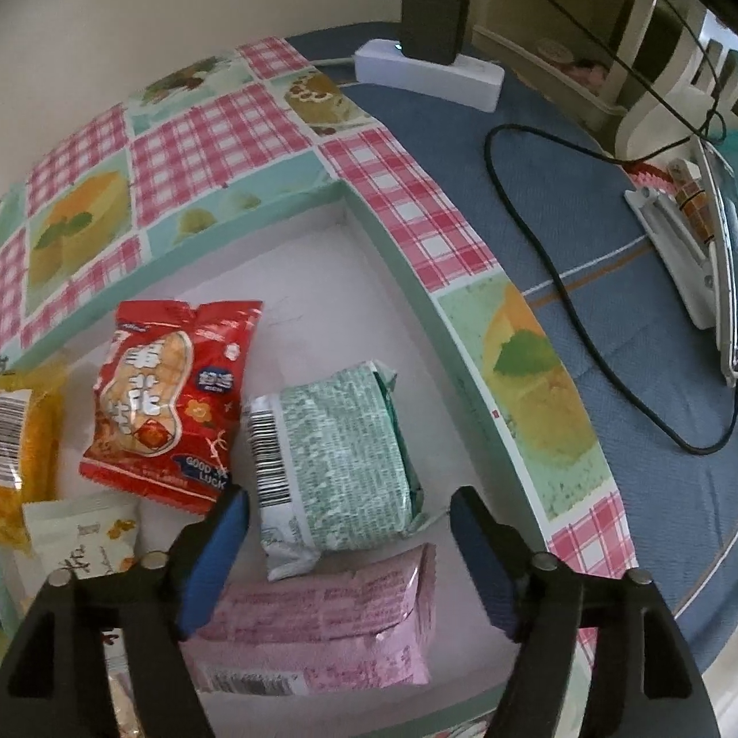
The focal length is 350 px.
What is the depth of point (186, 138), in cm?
19.2
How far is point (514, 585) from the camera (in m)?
0.064
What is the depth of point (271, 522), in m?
0.107
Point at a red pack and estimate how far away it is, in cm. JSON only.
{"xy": [168, 405], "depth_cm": 11.3}
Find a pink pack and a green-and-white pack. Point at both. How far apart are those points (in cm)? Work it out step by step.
Pink pack: at (317, 629), depth ≈ 9.3 cm
Green-and-white pack: at (340, 451), depth ≈ 11.2 cm
Offset in the image plane ≈ 5.6 cm
Depth offset = 11.2 - 9.3 = 1.9 cm
Straight-line distance = sqrt(offset in the image plane^2 + depth offset^2) = sqrt(5.6^2 + 1.9^2) = 5.9 cm
